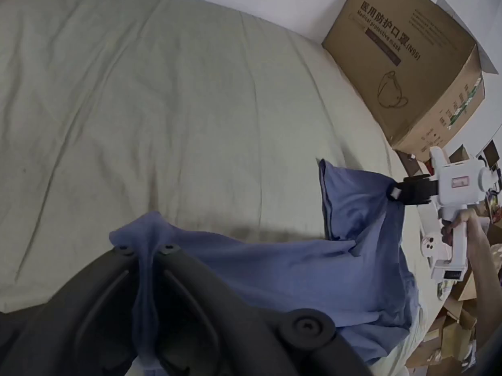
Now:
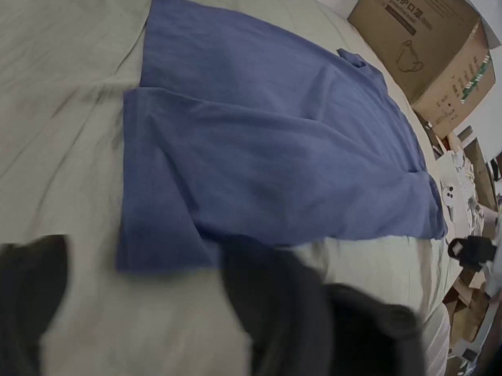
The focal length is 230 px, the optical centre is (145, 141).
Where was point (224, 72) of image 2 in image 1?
hidden
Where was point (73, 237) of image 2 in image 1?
out of view
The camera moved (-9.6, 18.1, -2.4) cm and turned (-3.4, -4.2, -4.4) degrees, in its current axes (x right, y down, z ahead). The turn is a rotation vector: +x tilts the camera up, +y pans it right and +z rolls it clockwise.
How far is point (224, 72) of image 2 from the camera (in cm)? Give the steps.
In image 1: hidden, so can't triangulate
Estimated depth ≈ 24.2 cm
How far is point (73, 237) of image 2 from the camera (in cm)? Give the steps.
In image 1: out of view, so can't triangulate
Estimated depth ≈ 13.2 cm
